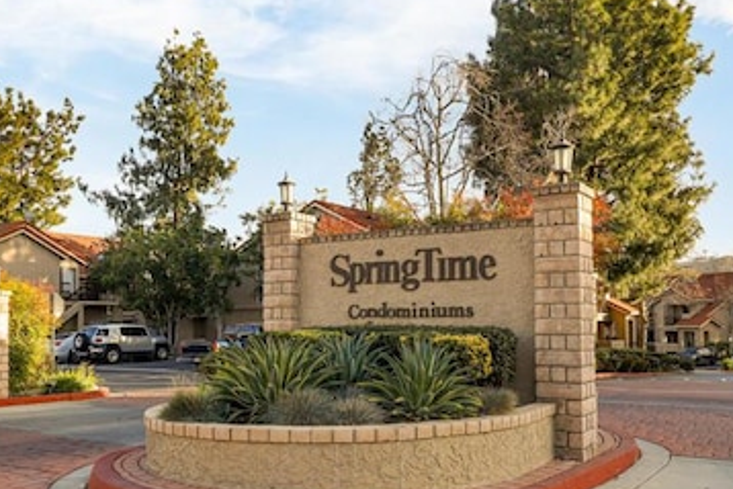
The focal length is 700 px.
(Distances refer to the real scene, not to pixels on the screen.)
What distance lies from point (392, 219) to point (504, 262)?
15.7 metres

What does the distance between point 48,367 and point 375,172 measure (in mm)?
15824

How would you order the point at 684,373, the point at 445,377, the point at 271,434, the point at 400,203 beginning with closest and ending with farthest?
the point at 271,434 < the point at 445,377 < the point at 400,203 < the point at 684,373

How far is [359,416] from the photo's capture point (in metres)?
5.80

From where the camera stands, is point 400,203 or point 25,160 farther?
point 25,160

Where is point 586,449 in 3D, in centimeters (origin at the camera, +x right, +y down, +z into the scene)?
(217, 202, 680)

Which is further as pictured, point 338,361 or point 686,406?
point 686,406

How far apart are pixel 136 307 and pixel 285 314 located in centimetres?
2622

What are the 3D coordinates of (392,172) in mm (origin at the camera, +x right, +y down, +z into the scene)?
(848, -2328, 23265)

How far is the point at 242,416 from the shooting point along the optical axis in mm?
6292

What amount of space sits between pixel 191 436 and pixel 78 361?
88.0 feet

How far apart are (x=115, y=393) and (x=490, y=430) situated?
12081 mm

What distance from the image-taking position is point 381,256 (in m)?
8.81

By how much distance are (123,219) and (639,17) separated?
2718cm

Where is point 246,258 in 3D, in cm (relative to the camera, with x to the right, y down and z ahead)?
(-603, 76, 3544)

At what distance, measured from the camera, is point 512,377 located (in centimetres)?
748

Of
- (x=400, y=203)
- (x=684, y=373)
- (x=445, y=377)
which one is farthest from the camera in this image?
(x=684, y=373)

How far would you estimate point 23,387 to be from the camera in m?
14.2

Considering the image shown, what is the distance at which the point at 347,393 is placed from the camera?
6660mm

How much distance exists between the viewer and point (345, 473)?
17.0ft

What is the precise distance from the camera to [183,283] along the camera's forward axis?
1299 inches

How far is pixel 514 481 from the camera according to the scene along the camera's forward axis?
5.81 meters

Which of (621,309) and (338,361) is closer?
(338,361)
